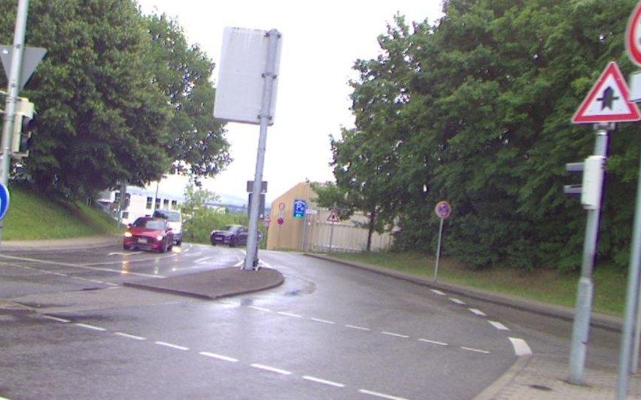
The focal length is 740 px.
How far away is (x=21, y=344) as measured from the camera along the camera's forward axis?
7940 millimetres

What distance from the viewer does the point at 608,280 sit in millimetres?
29139

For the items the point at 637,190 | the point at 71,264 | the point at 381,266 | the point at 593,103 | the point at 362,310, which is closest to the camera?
the point at 593,103

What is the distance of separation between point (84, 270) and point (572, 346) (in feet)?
40.1

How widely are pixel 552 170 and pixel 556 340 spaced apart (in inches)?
580

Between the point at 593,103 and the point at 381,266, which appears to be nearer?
the point at 593,103

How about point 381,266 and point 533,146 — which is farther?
point 381,266

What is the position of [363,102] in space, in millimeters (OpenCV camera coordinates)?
(2274, -5391, 44004)

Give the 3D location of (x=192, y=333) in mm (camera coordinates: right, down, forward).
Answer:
(-1834, 1838, 10451)

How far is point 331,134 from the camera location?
48992mm

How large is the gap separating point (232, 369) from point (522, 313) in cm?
1472

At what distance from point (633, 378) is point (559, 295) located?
61.5 feet

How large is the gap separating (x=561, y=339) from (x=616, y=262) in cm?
1560

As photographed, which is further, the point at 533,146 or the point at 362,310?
the point at 533,146

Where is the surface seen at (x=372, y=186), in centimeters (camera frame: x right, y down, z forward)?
(306, -83, 4791)

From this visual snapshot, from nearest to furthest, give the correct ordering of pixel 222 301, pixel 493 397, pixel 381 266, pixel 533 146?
pixel 493 397 → pixel 222 301 → pixel 533 146 → pixel 381 266

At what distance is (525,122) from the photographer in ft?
100

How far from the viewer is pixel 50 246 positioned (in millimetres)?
26429

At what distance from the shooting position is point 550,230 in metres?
31.0

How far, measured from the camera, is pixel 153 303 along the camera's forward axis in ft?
43.8

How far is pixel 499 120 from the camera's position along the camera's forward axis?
98.7 feet

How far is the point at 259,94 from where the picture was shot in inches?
998

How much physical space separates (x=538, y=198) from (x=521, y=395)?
2209 centimetres
